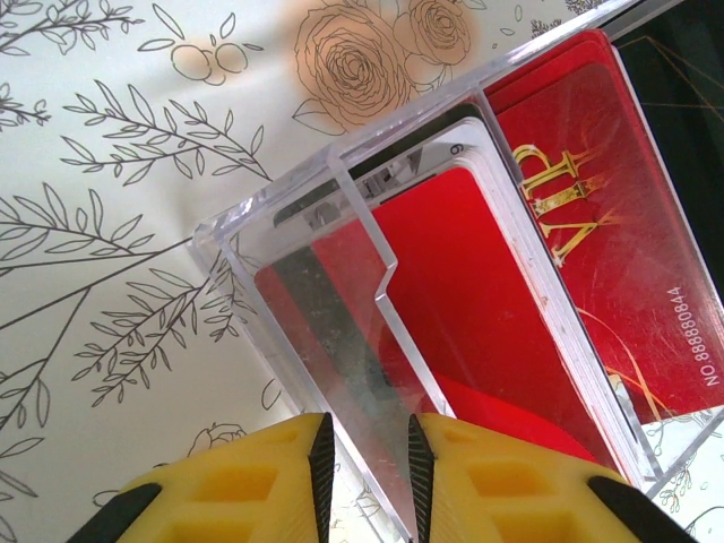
Question: What distance is there between the cards at column 474, row 282 and the box at column 341, row 215, in centimeters?
Answer: About 2.9 cm.

Question: Tell me the distance from the viewpoint to the spot at pixel column 496, row 163. [centimeters]
Answer: Looks like 8.4 cm.

Question: Compared with the spot at pixel column 167, row 82, is the cards at column 474, row 282 closer to the camera?
Answer: yes

Question: How far does the camera sit from the box at column 341, row 215, in centimeters?
Answer: Maybe 8.6 cm.

Question: How much distance separates the camera from the spot at pixel column 611, row 179, in centimeters?
Answer: Estimated at 9.4 cm.

Question: Depth reading at the spot at pixel column 467, row 177, in centimeters?
Answer: 8.2 cm.

